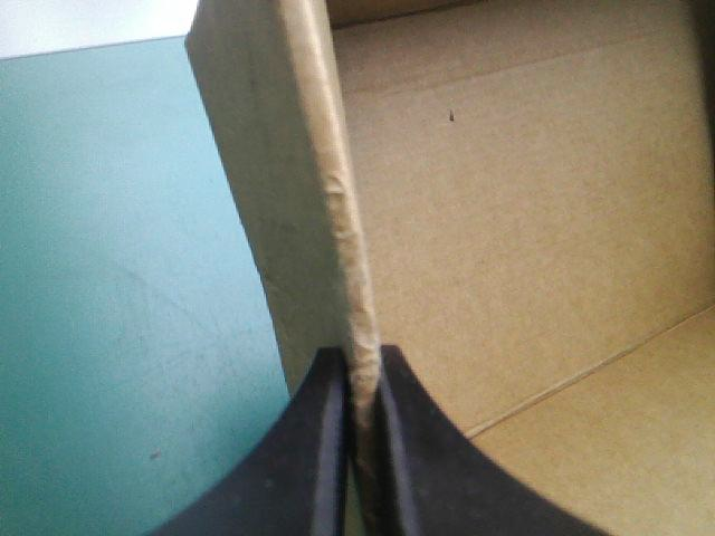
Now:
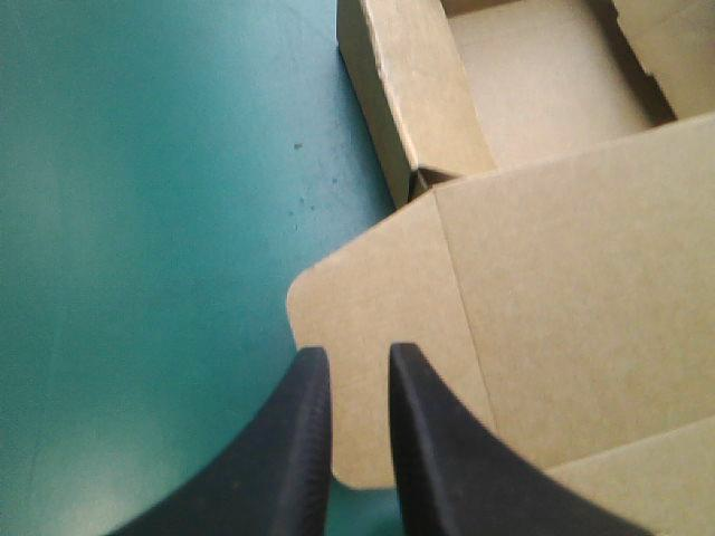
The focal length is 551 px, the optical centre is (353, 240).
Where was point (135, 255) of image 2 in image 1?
out of view
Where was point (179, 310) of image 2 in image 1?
out of view
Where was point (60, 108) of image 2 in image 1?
out of view
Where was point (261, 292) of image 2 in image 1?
out of view
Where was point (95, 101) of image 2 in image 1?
out of view
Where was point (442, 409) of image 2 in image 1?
on the gripper
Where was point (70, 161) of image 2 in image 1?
out of view
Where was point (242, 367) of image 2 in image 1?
out of view
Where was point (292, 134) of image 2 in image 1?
[145, 441]
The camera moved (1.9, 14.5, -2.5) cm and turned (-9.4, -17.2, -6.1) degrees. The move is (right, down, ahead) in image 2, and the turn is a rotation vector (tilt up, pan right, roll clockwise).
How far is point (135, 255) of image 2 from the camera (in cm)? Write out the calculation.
Match in image 1: out of view, so can't triangulate
Depth by eye ≈ 40.1 cm
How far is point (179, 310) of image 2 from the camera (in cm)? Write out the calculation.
Match in image 1: out of view, so can't triangulate
Depth by eye ≈ 38.7 cm
